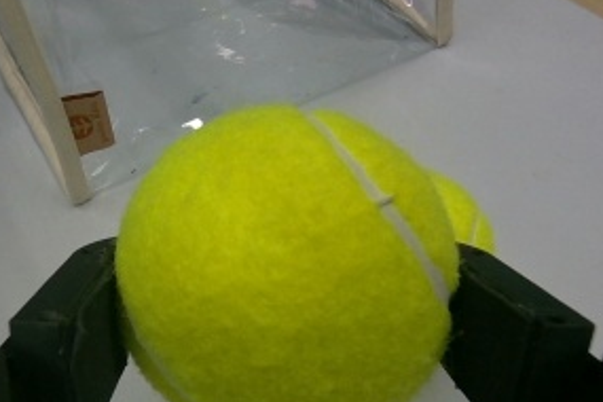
how far apart the yellow tennis ball at pixel (x=286, y=259) and the small tan label at pixel (x=85, y=106)
(Unit: mm)
about 159mm
Jaw opening for the small tan label at pixel (x=85, y=106) (mm)?
about 16mm
Who's closer to the camera, the yellow tennis ball at pixel (x=286, y=259) or the small tan label at pixel (x=85, y=106)?
the yellow tennis ball
